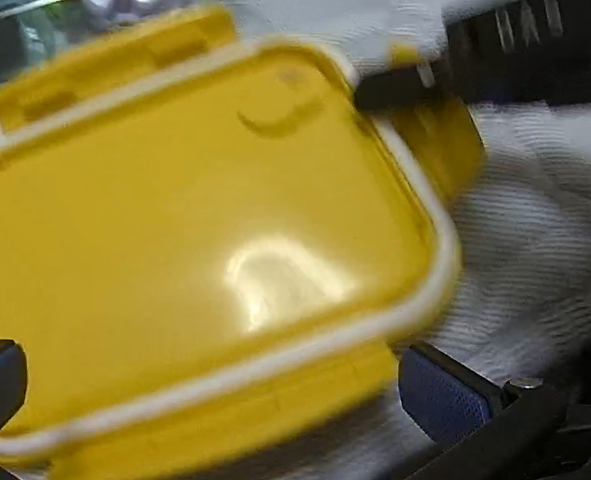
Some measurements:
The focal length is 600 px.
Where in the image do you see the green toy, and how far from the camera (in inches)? Not in the image.
At which pixel can you see a yellow lid, and how far away, in inches? <177, 234>, 8 inches
